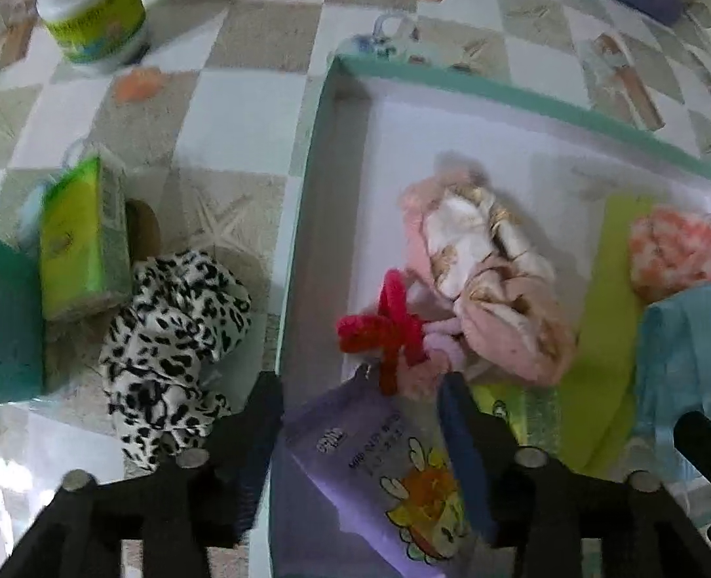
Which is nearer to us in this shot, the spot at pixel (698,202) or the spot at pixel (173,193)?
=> spot at pixel (173,193)
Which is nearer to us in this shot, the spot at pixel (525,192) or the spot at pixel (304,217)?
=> spot at pixel (304,217)
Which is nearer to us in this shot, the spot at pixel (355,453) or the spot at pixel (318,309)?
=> spot at pixel (355,453)
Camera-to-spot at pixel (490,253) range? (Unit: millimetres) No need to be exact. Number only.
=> 151
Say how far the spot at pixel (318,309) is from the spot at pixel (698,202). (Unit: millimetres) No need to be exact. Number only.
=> 277
